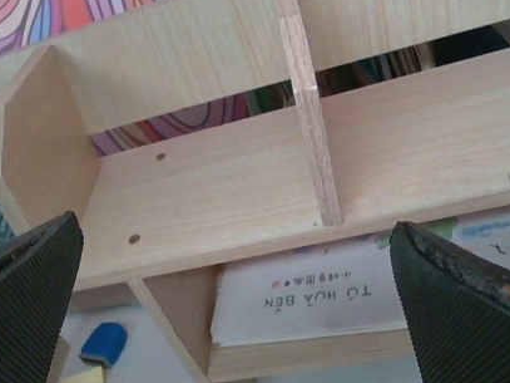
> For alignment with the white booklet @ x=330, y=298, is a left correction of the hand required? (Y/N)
N.
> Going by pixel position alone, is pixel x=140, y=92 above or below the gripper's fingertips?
Above.
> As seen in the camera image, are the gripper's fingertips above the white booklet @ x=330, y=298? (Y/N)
Y.
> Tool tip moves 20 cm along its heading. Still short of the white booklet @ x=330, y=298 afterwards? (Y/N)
N.
